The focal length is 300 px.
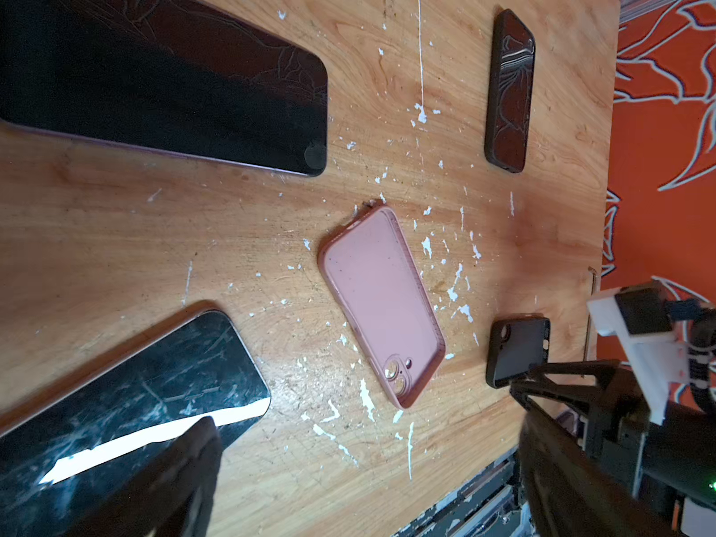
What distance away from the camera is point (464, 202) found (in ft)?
0.985

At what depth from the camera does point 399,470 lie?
27.1 centimetres

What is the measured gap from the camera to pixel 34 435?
0.415ft

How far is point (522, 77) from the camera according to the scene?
0.334 m

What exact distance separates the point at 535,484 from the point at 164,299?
16.9 centimetres

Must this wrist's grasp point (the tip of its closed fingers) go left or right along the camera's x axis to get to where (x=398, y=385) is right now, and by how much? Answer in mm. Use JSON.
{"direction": "right", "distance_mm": 34}

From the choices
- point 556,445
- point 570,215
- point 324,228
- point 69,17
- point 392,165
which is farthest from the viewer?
point 570,215

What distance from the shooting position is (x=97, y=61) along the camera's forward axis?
0.416 feet

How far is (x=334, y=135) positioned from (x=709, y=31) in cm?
79.4

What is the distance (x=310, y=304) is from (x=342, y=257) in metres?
0.038

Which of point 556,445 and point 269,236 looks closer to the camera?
point 556,445

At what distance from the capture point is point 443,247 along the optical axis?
0.936 feet

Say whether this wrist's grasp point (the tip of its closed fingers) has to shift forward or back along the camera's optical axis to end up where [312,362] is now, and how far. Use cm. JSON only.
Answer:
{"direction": "forward", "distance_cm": 11.4}

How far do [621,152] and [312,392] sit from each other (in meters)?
0.790

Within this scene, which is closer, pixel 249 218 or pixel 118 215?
pixel 118 215

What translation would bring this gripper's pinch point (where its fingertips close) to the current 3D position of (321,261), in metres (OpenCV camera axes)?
(-0.025, -0.053, 0.106)

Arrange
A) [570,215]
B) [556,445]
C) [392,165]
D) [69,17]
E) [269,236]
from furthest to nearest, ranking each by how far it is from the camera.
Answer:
[570,215] > [392,165] > [269,236] > [69,17] > [556,445]

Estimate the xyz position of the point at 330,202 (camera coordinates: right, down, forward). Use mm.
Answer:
(-18, -43, 209)

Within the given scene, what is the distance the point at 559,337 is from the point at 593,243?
0.647ft

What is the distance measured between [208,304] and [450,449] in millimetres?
279

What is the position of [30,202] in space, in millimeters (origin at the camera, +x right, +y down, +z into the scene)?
(-133, -25, 125)

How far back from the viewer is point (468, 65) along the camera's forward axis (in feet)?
0.952

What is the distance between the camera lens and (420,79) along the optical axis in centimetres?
25.2

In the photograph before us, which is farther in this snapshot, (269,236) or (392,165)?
(392,165)

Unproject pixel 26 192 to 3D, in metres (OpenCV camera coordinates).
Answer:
(-0.134, -0.029, 0.124)

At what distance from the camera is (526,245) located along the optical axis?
388 mm

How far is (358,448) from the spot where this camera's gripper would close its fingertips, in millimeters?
167
